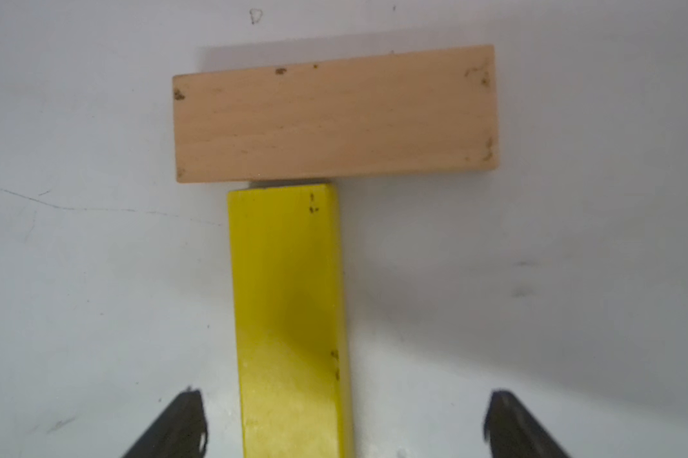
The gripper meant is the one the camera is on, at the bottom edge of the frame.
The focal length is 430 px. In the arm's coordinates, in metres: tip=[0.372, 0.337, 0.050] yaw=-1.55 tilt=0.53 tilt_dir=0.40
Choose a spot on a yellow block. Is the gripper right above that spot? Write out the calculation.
Yellow block: at (289, 354)
Going straight down, the gripper lands at: (368, 360)
Gap right in the picture ~ -0.020 m
Gap up in the picture ~ 0.005 m
Picture right, in the arm's axes = (cos(yaw), sin(yaw)) = (cos(-1.55), sin(-1.55)) = (0.021, -1.000)
Picture up, in the arm's axes = (-sin(yaw), cos(yaw)) = (1.000, 0.021)
Move = gap right * picture right + gap up * picture up = -0.020 * (0.021, -1.000) + 0.005 * (1.000, 0.021) = (0.005, 0.020) m
New position = tip + move = (0.372, 0.337) + (0.005, 0.020) = (0.377, 0.357) m
Length of the move = sqrt(0.005**2 + 0.020**2) = 0.021 m
Lined up (within 0.02 m)? 0.021 >= 0.02, so no
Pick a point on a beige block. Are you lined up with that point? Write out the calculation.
Beige block: at (333, 115)
Going straight down, the gripper lands at: (368, 360)
Gap right in the picture ~ -0.007 m
Gap up in the picture ~ 0.067 m
Picture right, in the arm's axes = (cos(yaw), sin(yaw)) = (cos(-1.55), sin(-1.55)) = (0.021, -1.000)
Picture up, in the arm's axes = (-sin(yaw), cos(yaw)) = (1.000, 0.021)
Move = gap right * picture right + gap up * picture up = -0.007 * (0.021, -1.000) + 0.067 * (1.000, 0.021) = (0.067, 0.008) m
New position = tip + move = (0.372, 0.337) + (0.067, 0.008) = (0.439, 0.345) m
Length of the move = sqrt(0.067**2 + 0.008**2) = 0.067 m
Lined up (within 0.02 m)? 0.067 >= 0.02, so no
